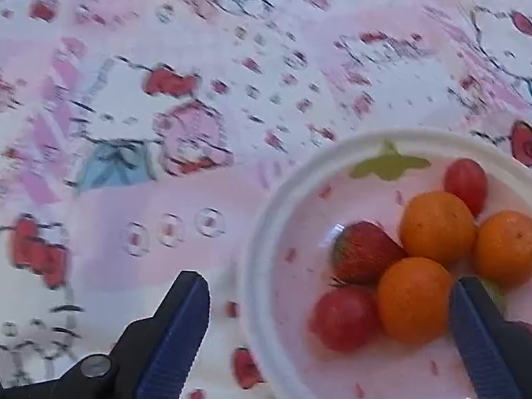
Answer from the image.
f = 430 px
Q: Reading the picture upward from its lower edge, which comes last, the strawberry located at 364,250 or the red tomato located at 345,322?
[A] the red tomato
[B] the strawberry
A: B
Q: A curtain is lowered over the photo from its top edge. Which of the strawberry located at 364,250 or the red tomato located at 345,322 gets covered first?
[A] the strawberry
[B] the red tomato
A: A
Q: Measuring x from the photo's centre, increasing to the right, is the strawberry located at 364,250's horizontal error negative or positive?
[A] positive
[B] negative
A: A
